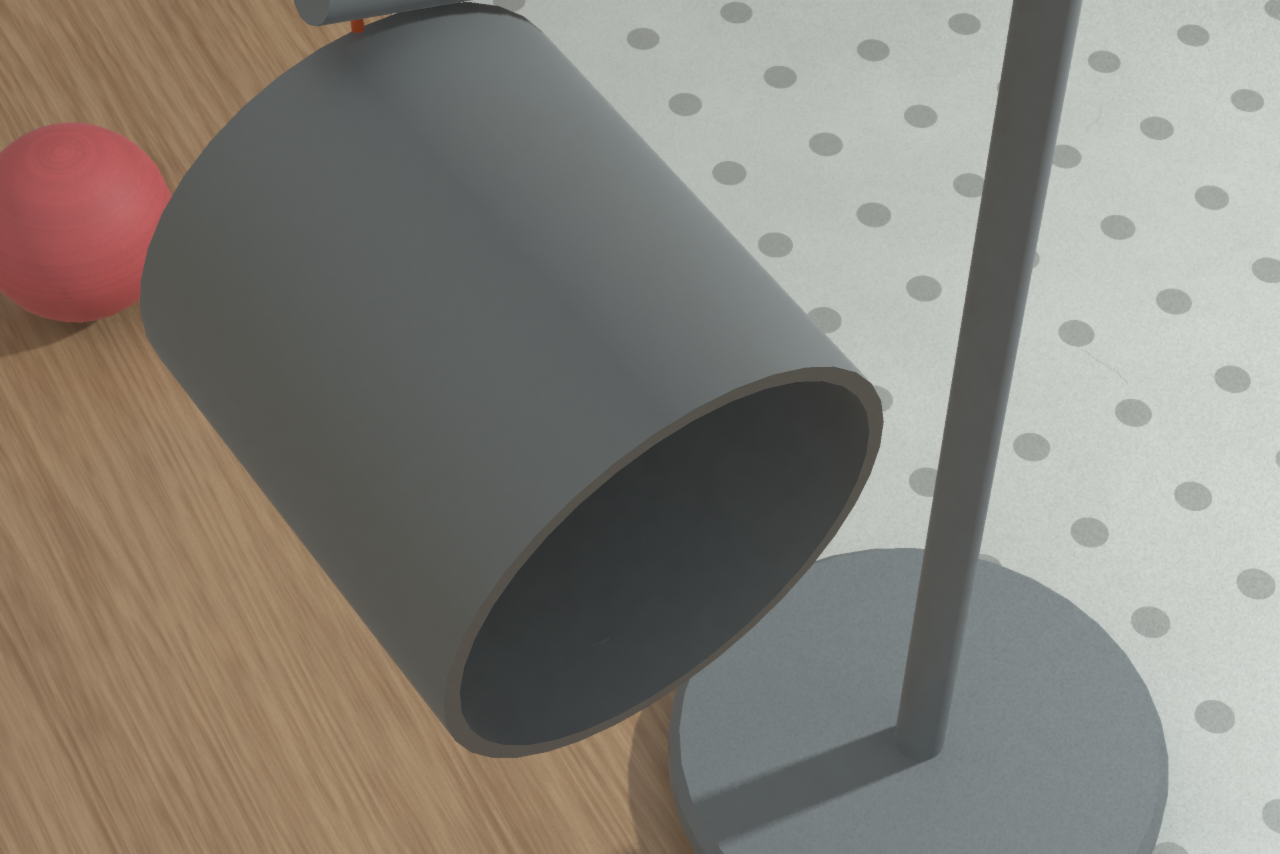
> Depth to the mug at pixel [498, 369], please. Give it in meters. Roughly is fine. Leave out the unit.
0.41
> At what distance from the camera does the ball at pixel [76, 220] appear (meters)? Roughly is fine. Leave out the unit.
0.85
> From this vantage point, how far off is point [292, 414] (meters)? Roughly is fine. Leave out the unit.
0.43
